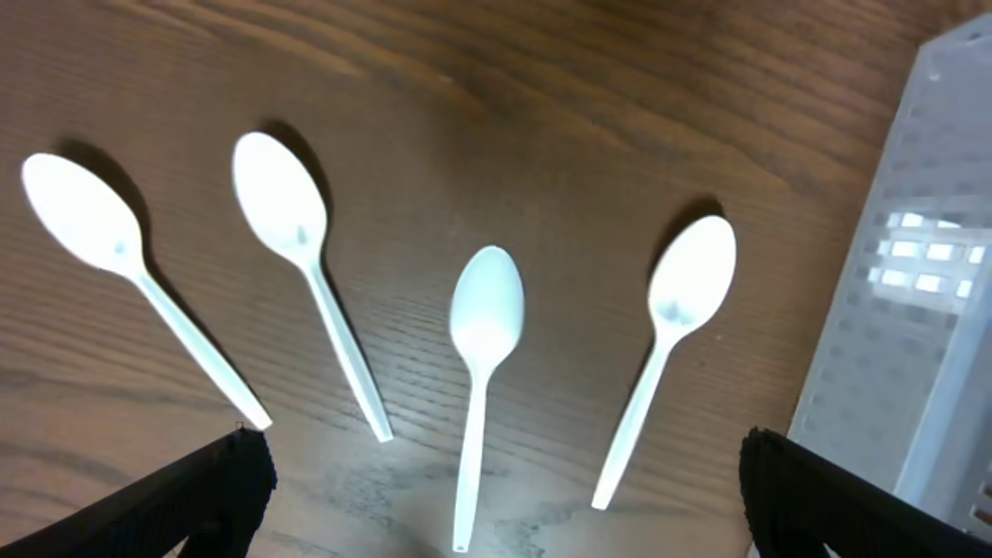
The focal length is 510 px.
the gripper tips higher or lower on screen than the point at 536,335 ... lower
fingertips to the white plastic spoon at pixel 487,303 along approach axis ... 15.6 cm
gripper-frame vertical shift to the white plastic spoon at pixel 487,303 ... down 5.2 cm
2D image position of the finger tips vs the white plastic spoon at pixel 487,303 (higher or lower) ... lower
